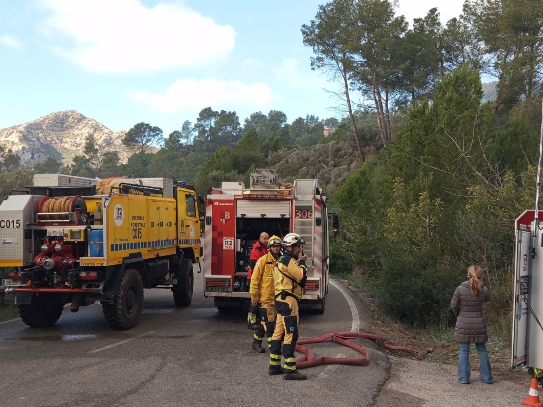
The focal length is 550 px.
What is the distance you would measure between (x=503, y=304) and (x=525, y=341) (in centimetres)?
485

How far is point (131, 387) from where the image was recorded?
6.63 meters

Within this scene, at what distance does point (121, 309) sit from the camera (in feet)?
33.1

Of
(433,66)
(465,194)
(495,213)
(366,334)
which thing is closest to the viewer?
(366,334)

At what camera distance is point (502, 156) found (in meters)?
20.9

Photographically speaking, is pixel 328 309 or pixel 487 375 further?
pixel 328 309

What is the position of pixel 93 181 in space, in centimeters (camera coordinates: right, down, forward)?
(-414, -52, 1275)

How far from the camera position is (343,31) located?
37563 millimetres

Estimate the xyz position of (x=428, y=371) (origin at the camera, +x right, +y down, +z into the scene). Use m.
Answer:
(2.31, 2.47, 8.04)

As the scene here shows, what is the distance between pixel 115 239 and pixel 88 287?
3.18ft

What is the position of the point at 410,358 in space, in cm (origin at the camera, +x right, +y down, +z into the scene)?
(233, 259, 909)

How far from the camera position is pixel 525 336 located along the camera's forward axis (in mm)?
7463

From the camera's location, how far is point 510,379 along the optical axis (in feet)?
25.3

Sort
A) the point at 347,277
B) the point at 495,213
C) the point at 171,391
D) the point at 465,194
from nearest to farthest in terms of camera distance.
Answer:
the point at 171,391
the point at 495,213
the point at 465,194
the point at 347,277

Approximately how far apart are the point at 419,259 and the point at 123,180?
7.52m

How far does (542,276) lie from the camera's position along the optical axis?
7325mm

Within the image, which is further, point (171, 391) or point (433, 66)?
point (433, 66)

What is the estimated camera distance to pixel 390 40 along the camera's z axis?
121ft

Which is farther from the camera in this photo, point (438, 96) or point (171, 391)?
point (438, 96)

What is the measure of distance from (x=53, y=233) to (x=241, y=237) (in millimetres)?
4108

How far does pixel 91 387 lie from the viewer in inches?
263

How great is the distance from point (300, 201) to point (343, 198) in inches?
570

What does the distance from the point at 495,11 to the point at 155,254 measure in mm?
32707
